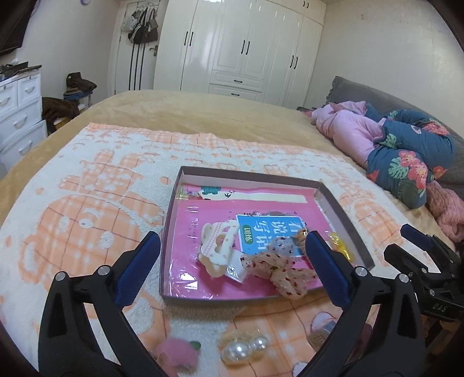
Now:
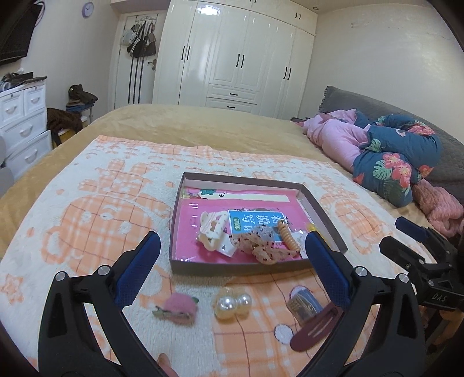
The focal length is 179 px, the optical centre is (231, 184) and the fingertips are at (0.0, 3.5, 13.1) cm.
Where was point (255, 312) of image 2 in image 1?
[271, 351]
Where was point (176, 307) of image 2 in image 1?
[173, 358]
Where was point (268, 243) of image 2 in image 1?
[288, 261]
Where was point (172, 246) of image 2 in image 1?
[165, 267]
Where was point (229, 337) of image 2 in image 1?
out of view
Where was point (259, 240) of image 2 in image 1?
[279, 262]
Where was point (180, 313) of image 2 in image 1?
[178, 366]
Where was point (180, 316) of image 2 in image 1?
[178, 367]
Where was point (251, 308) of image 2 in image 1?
[267, 348]
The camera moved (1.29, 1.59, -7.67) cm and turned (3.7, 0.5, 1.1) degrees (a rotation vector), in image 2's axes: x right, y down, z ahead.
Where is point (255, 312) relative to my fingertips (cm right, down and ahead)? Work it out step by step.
Match in image 1: (271, 351)
Lens distortion: too large to triangulate
Depth by eye ≈ 18.8 cm
Right of the camera ≈ 3.1 cm
Down from the camera ≈ 16.6 cm
From the fingertips = (right, down, depth) - fingertips = (3.1, 16.6, 18.8) - (0.0, 3.5, 13.1) = (3.1, 13.1, 5.7) cm
If I closed now, would that point be between the fingertips? no
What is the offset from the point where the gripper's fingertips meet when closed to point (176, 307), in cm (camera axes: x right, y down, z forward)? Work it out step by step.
Match in image 1: (173, 358)
Lens distortion: too large to triangulate
Depth by eye ≈ 15.3 cm
Right of the camera ≈ -5.9 cm
Down from the camera ≈ 13.2 cm
From the fingertips = (right, down, depth) - fingertips = (-5.9, 13.2, 15.3) - (0.0, 3.5, 13.1) = (-5.9, 9.7, 2.2) cm
If I closed now, would that point be between the fingertips? no
